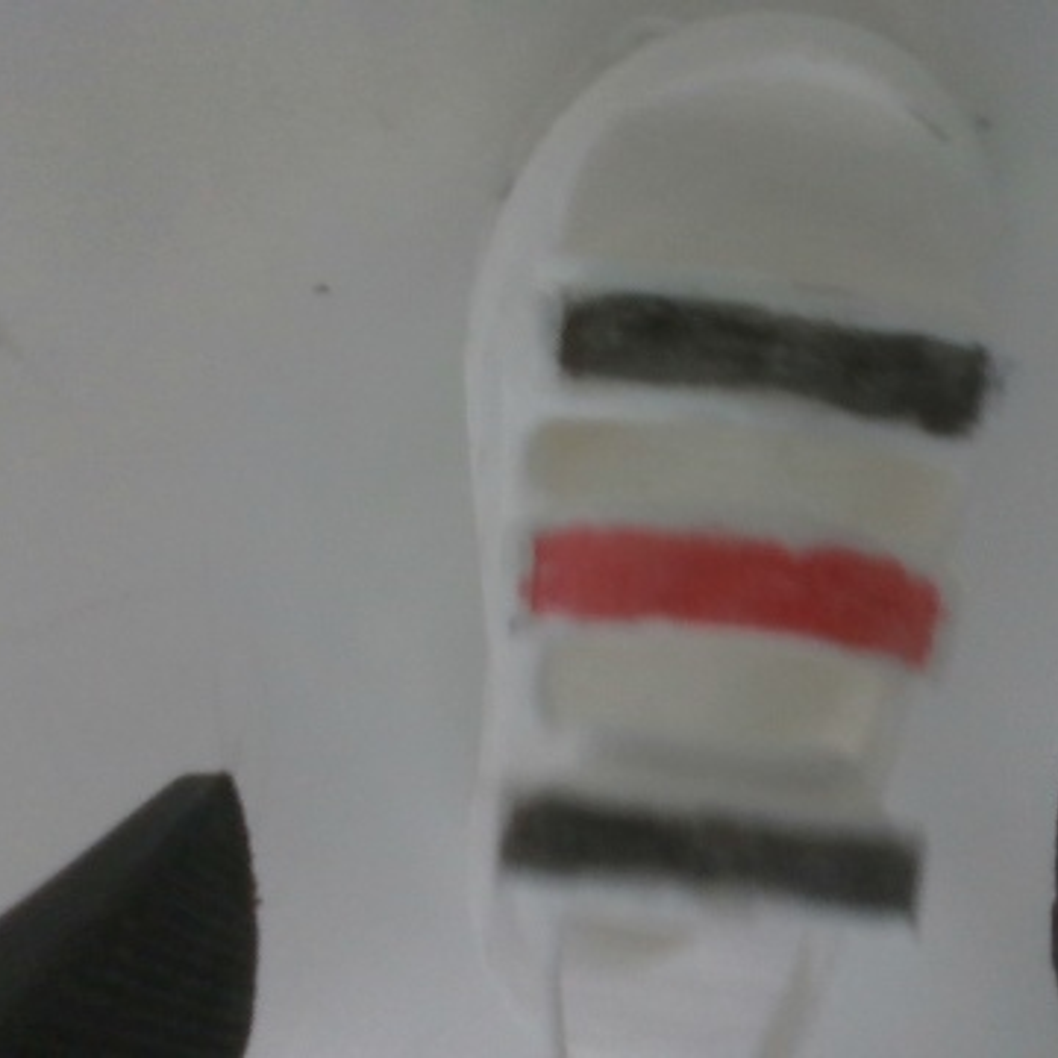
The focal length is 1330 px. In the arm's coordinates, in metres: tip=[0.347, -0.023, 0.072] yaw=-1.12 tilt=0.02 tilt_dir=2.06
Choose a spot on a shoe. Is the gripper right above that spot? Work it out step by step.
Shoe: pixel (730, 559)
Where the gripper would land: (677, 809)
Error right in the picture ≈ 0.006 m
Error up in the picture ≈ 0.023 m
Picture right, in the arm's axes = (cos(yaw), sin(yaw)) = (cos(-1.12), sin(-1.12)) = (0.436, -0.900)
Picture up, in the arm's axes = (-sin(yaw), cos(yaw)) = (0.900, 0.436)
Move = error right × picture right + error up × picture up = 0.006 × (0.436, -0.900) + 0.023 × (0.900, 0.436) = (0.023, 0.005) m
Target = tip + move = (0.347, -0.023) + (0.023, 0.005) = (0.370, -0.018) m
Length of the move = √(0.023² + 0.005²) = 0.024 m
Lined up (within 0.02 m)? 0.024 ≥ 0.02, so no
